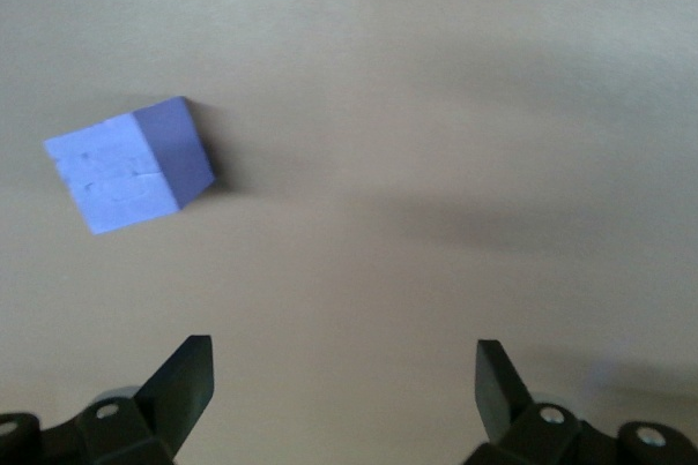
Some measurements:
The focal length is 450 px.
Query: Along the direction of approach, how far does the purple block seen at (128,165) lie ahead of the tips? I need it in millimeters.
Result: 95
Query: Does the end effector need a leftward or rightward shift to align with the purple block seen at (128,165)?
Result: left
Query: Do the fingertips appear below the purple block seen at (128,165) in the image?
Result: yes
